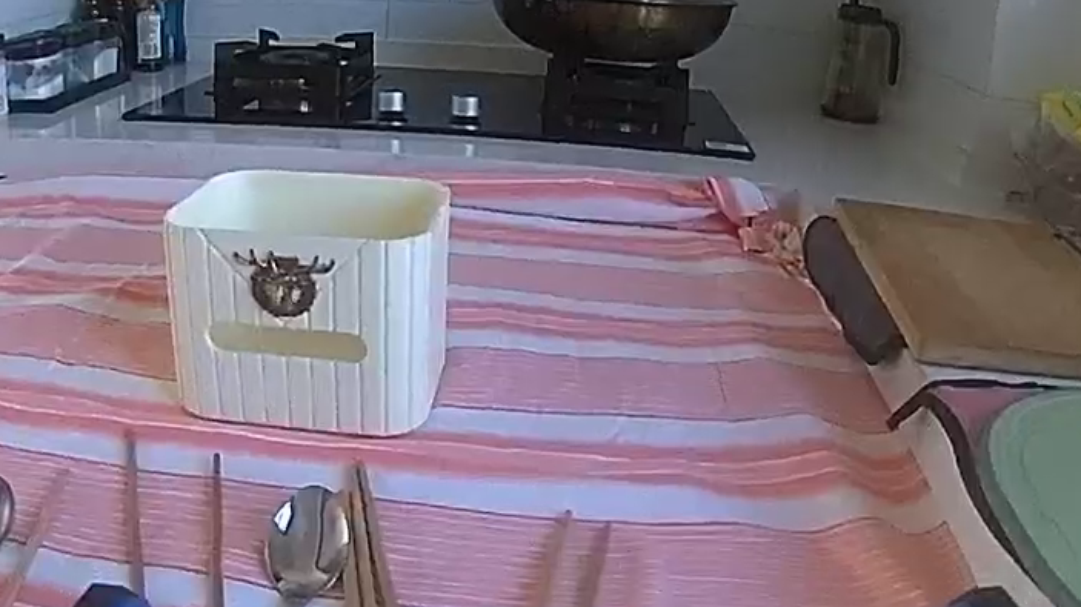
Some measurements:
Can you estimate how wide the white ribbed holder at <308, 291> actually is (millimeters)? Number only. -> 164
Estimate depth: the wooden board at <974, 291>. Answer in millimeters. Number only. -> 630
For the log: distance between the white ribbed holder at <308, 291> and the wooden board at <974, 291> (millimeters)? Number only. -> 454
